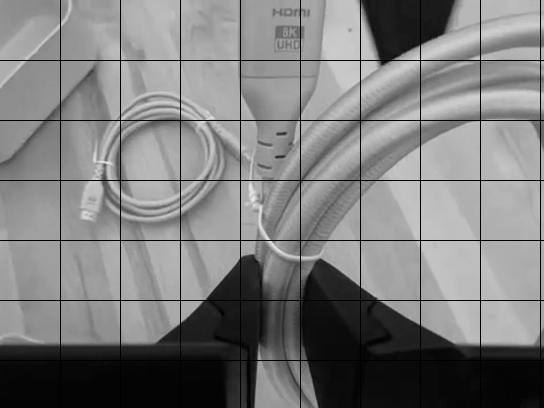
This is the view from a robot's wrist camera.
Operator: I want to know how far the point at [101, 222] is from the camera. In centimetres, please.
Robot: approximately 35.4 centimetres
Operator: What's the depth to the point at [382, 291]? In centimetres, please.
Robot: approximately 32.3 centimetres
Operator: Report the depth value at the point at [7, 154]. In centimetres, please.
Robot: approximately 35.7 centimetres
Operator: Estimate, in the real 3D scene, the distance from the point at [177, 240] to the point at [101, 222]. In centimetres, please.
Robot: approximately 8.2 centimetres
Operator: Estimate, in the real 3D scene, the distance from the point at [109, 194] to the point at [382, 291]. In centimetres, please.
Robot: approximately 26.9 centimetres
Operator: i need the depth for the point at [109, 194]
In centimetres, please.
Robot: approximately 34.6 centimetres
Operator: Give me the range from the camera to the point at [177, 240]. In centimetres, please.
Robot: approximately 34.5 centimetres
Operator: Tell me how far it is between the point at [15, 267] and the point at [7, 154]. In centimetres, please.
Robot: approximately 11.8 centimetres
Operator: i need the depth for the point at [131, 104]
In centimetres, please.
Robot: approximately 36.7 centimetres
